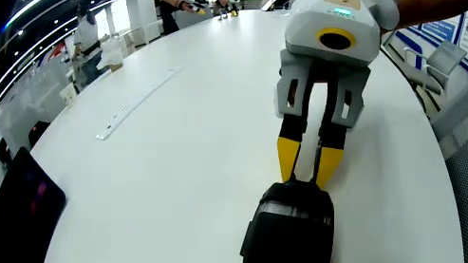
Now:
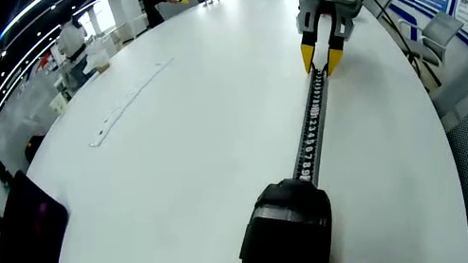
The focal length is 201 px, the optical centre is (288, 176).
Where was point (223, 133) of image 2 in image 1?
[231, 140]
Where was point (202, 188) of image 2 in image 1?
[207, 188]
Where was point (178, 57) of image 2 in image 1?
[192, 66]
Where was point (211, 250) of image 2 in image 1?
[210, 247]
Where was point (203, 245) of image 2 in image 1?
[203, 242]
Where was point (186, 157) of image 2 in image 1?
[194, 158]
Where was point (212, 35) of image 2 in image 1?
[225, 49]
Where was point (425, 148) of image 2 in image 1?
[422, 167]
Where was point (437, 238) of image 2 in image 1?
[431, 251]
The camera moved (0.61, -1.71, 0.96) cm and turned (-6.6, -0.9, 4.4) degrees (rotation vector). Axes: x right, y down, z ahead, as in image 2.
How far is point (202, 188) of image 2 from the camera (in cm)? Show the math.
Match in image 1: (207, 188)
Lens distortion: too large to triangulate
Depth ≈ 20.3 cm
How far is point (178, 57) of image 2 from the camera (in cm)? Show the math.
Match in image 1: (192, 66)
Lens distortion: too large to triangulate
Depth ≈ 39.4 cm
